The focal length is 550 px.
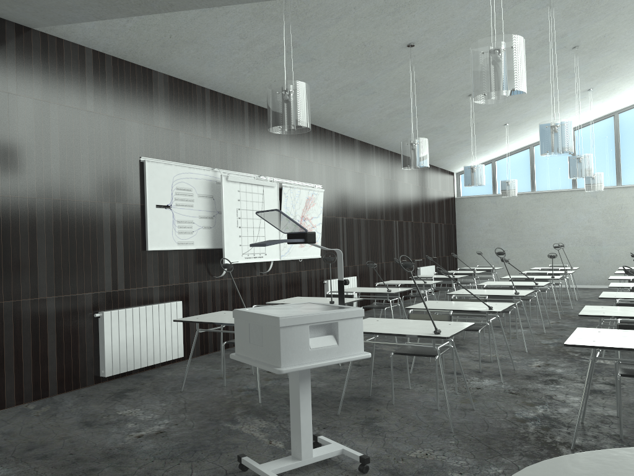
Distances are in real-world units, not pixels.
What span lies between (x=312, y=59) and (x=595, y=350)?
4885 millimetres

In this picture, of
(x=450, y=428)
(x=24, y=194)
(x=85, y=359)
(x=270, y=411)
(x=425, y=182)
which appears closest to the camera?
(x=450, y=428)

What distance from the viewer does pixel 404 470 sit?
313 centimetres

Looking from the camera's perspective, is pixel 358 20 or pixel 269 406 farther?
pixel 358 20

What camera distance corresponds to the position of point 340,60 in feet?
23.2

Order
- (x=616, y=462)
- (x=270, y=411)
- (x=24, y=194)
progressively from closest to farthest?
(x=616, y=462)
(x=270, y=411)
(x=24, y=194)

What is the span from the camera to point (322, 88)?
775cm

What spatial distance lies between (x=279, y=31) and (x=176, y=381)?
152 inches

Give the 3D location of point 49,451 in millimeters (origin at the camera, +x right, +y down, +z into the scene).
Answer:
(-1736, 1386, 3568)

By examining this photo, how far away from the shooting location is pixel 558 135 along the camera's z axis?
609 centimetres

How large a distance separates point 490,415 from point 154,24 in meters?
4.59

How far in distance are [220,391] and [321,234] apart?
14.7 feet

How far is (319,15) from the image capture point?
235 inches

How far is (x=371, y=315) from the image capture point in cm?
982

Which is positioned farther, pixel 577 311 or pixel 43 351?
pixel 577 311

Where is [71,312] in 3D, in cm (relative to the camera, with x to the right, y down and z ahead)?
(-226, 68, 505)

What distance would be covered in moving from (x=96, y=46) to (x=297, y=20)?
2084 millimetres

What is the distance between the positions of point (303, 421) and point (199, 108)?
4622mm

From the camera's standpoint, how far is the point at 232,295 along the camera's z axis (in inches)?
277

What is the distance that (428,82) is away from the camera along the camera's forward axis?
863 cm

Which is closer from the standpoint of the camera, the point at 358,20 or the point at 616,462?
the point at 616,462

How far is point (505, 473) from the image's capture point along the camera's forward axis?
3060mm

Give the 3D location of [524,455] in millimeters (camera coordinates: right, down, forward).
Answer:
(1242, 1305, 3292)
